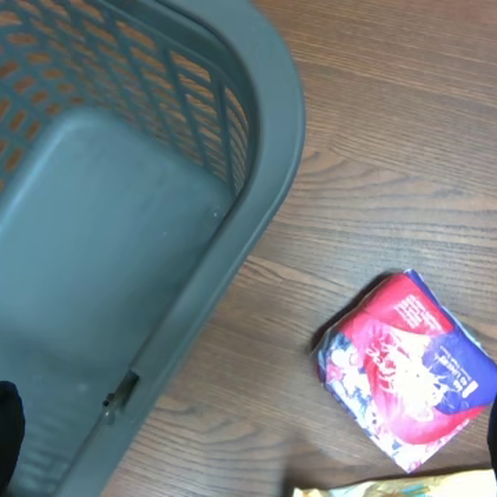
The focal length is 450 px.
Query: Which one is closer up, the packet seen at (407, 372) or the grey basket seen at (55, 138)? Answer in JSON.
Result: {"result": "packet"}
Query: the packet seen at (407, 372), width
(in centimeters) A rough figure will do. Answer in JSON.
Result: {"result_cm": 12}
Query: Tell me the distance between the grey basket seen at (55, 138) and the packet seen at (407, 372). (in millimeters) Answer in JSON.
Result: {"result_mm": 403}
